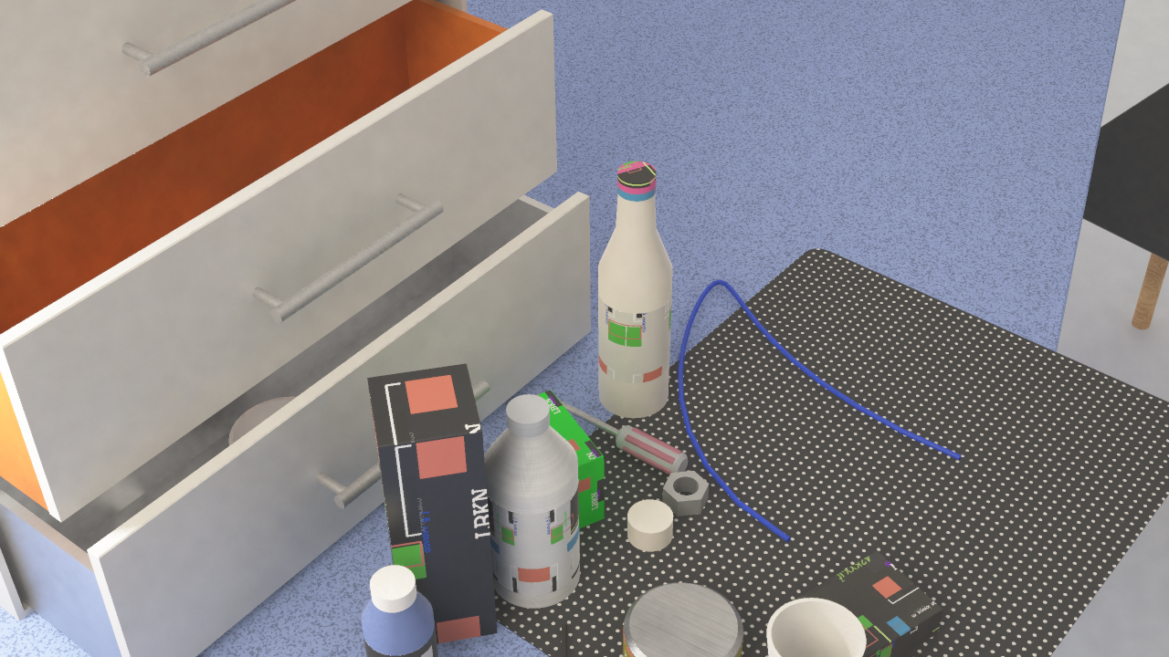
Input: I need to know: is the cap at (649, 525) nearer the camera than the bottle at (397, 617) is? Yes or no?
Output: No.
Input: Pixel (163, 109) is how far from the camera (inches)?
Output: 40.5
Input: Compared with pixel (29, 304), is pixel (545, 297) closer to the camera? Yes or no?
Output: No.
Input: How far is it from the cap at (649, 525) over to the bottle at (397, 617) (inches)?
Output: 9.5
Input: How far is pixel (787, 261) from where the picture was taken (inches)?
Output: 57.4
